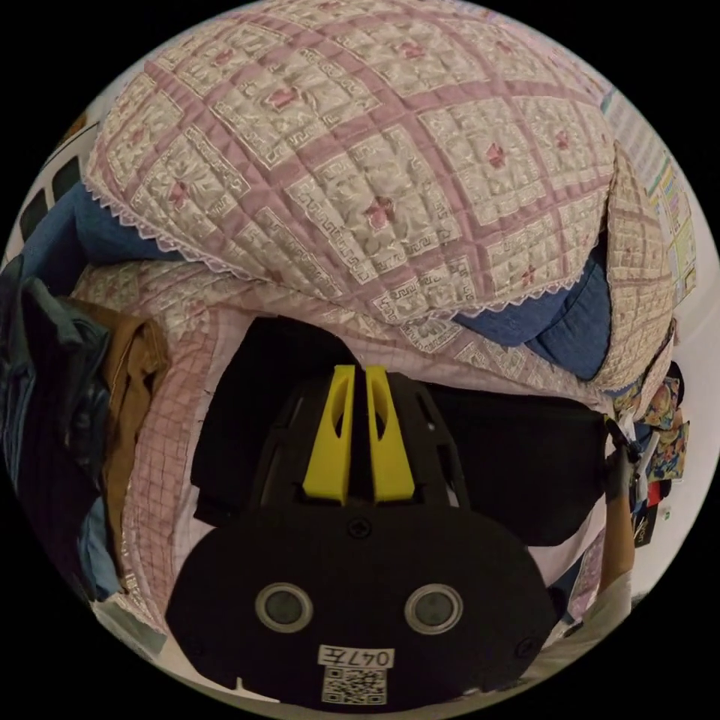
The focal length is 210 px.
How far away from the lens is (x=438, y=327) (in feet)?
1.306

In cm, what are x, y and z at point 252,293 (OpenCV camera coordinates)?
(-15.6, -10.3, 26.8)

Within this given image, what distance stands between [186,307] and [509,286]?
20.27 inches

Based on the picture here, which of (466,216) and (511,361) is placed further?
(511,361)

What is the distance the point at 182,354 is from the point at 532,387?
70.8 centimetres

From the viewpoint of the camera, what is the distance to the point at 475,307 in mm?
298

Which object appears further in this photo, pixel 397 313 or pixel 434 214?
pixel 397 313

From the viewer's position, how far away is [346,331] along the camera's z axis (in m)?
0.326

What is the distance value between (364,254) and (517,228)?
0.729ft

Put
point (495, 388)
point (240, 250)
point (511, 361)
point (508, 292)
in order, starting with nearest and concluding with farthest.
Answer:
point (240, 250)
point (508, 292)
point (495, 388)
point (511, 361)

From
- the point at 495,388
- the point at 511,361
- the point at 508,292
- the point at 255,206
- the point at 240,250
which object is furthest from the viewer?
the point at 511,361

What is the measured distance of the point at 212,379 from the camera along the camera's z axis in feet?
0.758

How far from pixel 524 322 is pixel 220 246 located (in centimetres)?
54.4

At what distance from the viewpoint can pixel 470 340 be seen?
0.416 metres

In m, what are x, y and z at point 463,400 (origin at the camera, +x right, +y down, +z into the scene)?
(0.174, 0.059, 0.331)

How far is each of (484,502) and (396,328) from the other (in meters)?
0.339

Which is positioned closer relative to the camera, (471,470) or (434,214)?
(434,214)

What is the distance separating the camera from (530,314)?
33.2cm

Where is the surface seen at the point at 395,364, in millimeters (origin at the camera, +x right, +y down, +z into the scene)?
(53, -3, 324)

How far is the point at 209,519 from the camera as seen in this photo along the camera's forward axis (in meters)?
0.166

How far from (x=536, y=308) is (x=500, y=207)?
227 millimetres

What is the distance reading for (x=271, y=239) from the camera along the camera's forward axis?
0.733 ft

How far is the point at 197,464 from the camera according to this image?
18.5 centimetres
